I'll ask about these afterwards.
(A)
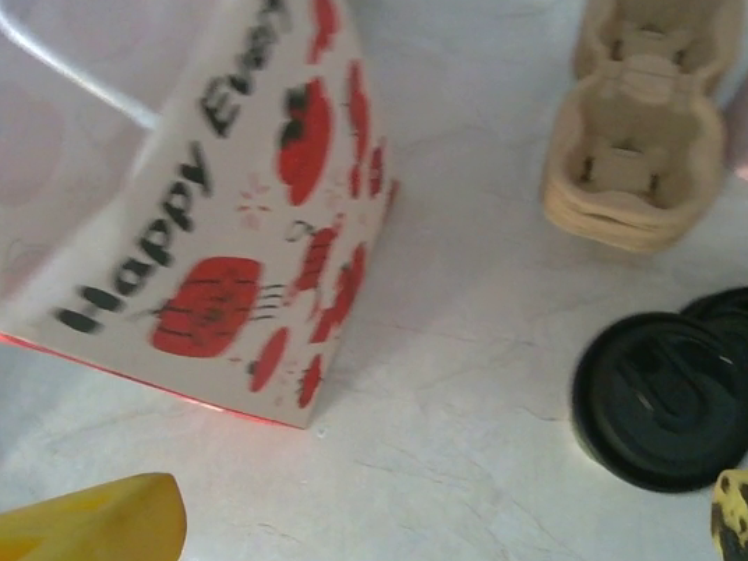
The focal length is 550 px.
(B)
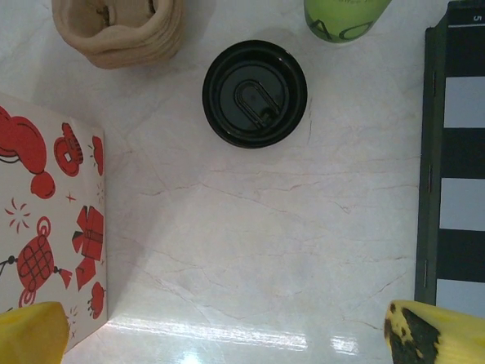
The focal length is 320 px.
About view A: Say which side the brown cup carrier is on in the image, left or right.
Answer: right
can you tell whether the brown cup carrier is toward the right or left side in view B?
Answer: left
